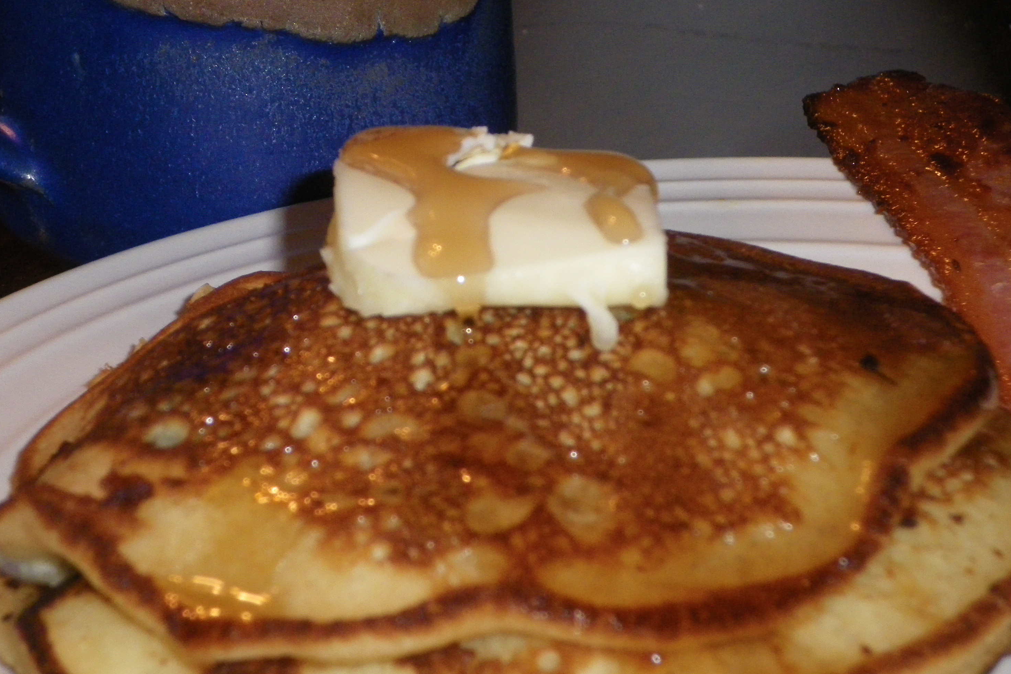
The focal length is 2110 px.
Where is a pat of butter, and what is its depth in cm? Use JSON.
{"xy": [515, 228], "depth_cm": 25.7}
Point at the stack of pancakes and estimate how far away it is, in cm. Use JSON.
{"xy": [542, 549], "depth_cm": 23.5}
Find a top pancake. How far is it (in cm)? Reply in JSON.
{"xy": [497, 464], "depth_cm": 24.6}
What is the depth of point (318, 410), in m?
0.255
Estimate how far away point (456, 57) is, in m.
0.347
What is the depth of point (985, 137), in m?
0.329
